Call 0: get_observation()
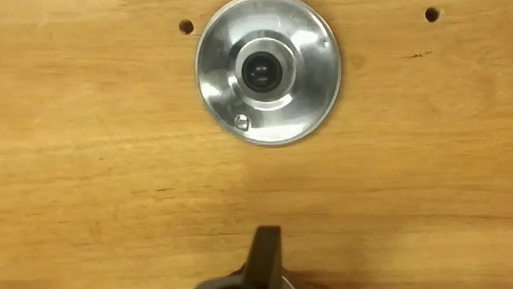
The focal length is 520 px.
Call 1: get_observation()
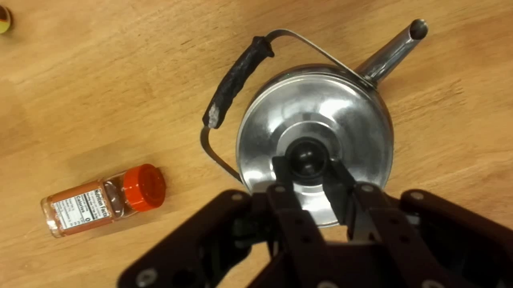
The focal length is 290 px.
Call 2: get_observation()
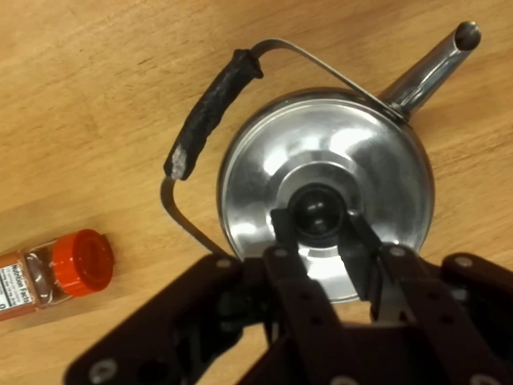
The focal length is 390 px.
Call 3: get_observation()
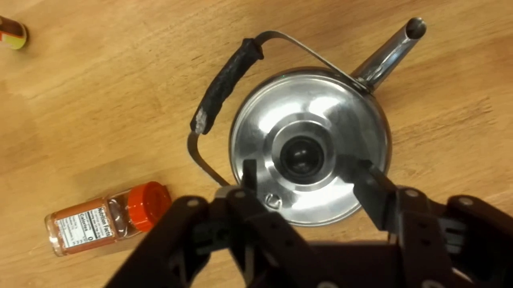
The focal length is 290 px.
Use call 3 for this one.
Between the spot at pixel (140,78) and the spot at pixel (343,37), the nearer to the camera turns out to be the spot at pixel (343,37).
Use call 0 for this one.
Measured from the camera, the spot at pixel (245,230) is 366 mm away.
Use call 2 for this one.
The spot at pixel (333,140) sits 172 mm from the camera.
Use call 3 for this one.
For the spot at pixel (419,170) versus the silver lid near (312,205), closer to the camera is the silver lid near (312,205).
